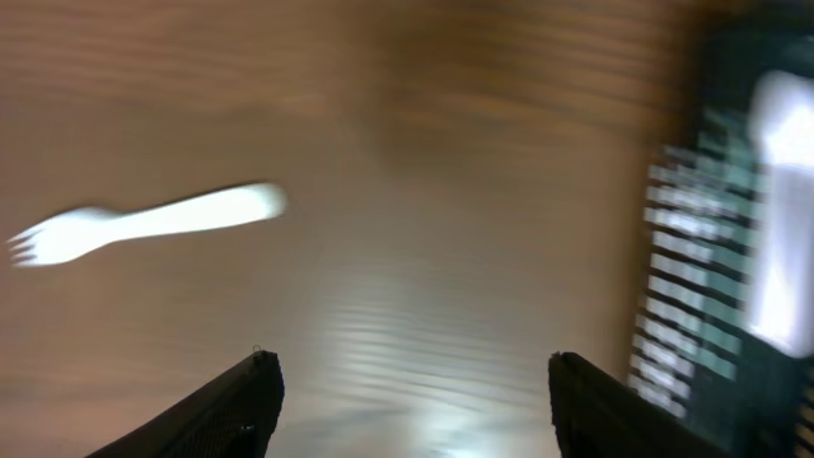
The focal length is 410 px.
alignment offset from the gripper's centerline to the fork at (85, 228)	Left: 20.3 cm / down: 4.0 cm
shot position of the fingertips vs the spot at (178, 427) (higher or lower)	Higher
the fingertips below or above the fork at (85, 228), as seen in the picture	Below
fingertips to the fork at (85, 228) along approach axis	16.0 cm
